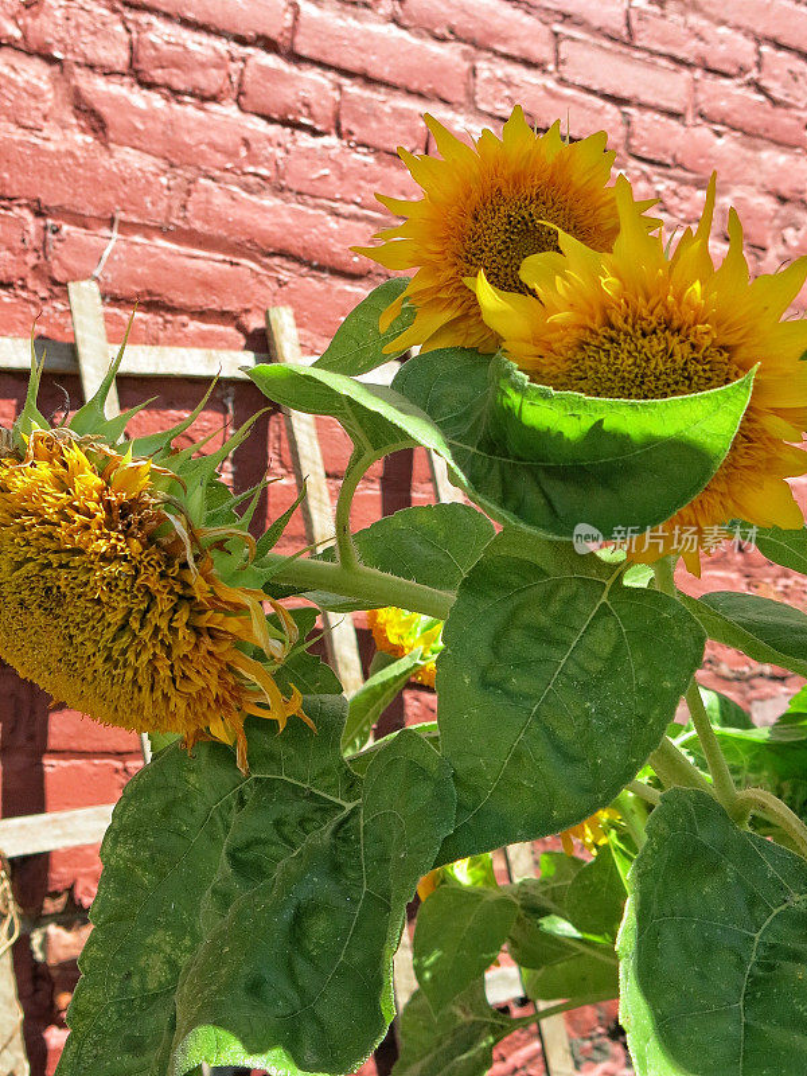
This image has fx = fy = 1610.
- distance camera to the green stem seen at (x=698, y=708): 1.11 m
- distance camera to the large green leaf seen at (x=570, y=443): 0.91 m
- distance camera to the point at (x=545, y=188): 1.17 m
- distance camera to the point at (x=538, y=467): 0.93 m
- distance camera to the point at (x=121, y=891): 1.11 m
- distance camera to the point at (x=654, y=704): 0.94 m
